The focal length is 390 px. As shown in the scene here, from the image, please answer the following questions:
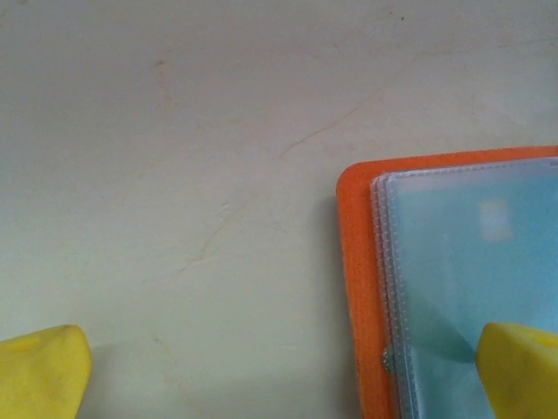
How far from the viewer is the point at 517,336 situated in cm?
8.3

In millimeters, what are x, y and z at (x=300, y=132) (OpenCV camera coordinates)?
(6, -23, 114)

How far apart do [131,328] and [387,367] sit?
0.230 ft

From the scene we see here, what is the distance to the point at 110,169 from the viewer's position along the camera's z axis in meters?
0.109

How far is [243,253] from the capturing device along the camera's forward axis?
111mm

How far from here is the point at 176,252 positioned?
0.359ft

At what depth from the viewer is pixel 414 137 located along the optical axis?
11.7 cm

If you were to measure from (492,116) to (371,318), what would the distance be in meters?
0.073

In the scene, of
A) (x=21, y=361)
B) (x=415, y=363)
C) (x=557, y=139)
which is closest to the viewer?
(x=21, y=361)

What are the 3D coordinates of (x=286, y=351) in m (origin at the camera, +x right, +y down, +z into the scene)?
(0.002, 0.040, 0.111)

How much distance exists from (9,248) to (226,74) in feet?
0.255

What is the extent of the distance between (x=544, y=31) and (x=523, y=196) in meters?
0.060

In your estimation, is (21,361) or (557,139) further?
(557,139)

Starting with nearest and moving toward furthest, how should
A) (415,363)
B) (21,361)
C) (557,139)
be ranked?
(21,361) → (415,363) → (557,139)

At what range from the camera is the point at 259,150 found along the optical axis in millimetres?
113

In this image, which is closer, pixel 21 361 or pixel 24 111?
pixel 21 361

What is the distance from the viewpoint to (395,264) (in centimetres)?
10.0

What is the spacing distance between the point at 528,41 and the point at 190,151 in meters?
0.112

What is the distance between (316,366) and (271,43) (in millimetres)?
95

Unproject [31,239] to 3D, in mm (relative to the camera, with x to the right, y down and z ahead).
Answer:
(-69, 8, 106)

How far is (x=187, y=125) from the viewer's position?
111 millimetres

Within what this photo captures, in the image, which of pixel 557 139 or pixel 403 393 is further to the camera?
pixel 557 139

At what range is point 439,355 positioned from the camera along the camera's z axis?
100 millimetres
